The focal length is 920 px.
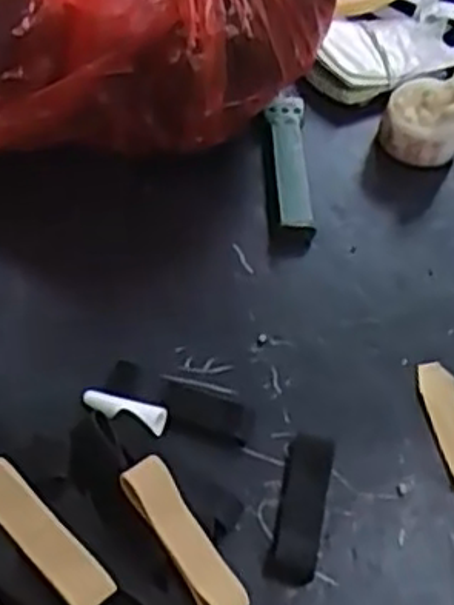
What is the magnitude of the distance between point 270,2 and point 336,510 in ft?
0.735

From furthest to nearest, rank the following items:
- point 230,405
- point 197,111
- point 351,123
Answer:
point 351,123 → point 197,111 → point 230,405

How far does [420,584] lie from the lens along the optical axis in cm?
35.1

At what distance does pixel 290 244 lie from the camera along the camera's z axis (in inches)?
17.79

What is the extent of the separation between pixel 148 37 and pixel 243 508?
205 mm

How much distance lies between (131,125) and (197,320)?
0.107 metres

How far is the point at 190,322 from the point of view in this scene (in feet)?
1.373

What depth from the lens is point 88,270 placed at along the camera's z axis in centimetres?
43.8

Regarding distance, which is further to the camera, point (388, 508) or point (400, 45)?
point (400, 45)

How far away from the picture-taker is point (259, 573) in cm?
34.4

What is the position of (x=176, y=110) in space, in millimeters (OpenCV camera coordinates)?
(-24, -92, 435)

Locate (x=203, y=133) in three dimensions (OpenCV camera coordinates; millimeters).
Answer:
(-12, -85, 460)

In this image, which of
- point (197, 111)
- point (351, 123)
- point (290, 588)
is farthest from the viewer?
point (351, 123)

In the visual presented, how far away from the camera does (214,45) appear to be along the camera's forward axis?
41.0 cm

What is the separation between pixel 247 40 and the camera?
0.415 meters

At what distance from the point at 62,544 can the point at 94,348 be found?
0.363 ft

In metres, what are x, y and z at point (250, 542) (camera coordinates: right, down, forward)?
(0.008, 0.090, 0.352)

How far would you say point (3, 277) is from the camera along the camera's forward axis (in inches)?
16.75

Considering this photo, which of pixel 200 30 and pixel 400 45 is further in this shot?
pixel 400 45

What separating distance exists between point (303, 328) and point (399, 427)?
61 millimetres

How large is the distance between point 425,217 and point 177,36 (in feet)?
0.535

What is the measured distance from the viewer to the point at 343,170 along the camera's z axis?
49.5cm

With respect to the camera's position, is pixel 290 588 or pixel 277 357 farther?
pixel 277 357
